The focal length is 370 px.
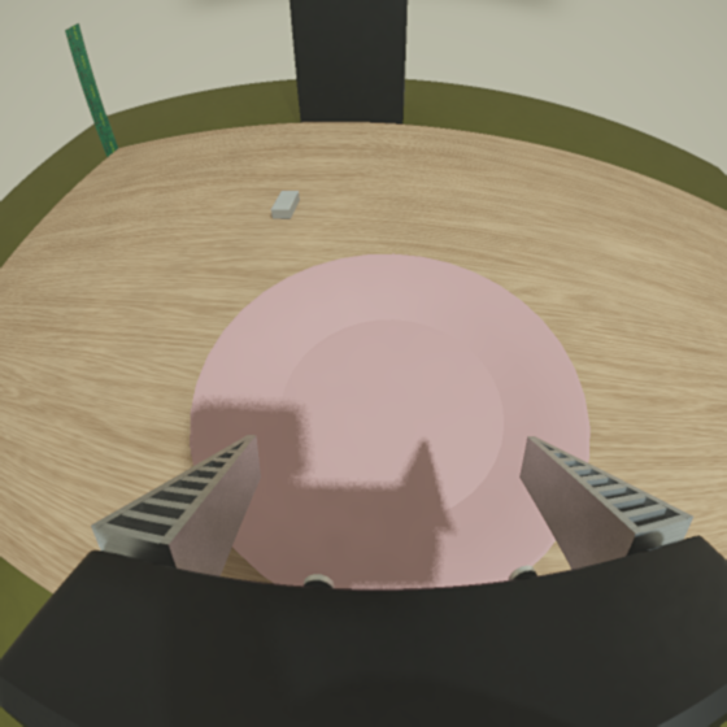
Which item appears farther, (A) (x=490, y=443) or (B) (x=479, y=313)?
(B) (x=479, y=313)

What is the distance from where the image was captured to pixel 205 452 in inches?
7.42

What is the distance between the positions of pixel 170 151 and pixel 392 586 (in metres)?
0.651

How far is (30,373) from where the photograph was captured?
24.2 centimetres

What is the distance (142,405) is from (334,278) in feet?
0.546

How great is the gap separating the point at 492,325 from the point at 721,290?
0.362 meters

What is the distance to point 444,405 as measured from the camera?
0.222 meters

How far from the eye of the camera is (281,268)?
29.9 centimetres

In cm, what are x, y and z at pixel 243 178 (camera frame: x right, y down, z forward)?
(-14.7, -22.6, 39.8)

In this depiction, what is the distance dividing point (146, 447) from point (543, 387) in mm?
259

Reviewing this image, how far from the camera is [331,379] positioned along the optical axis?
23.3 centimetres

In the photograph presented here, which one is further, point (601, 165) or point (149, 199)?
point (601, 165)

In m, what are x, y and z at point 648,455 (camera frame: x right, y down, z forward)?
(0.198, 0.064, 0.199)

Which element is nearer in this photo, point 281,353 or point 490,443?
point 490,443

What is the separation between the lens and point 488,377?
0.233 metres

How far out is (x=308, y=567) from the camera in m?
0.158

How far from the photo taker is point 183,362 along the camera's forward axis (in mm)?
246
